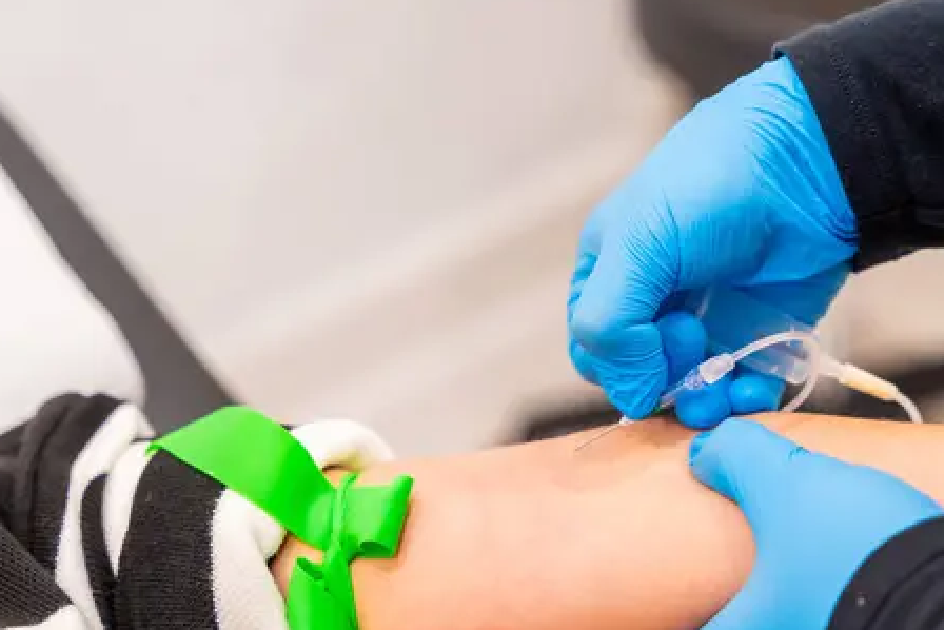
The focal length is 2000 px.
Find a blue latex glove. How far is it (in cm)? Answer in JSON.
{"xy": [709, 239], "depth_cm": 78.6}
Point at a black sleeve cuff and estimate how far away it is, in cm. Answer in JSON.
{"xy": [890, 580], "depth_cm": 64.7}
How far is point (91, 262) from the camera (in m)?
0.946
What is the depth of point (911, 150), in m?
0.789
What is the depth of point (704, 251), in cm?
78.9
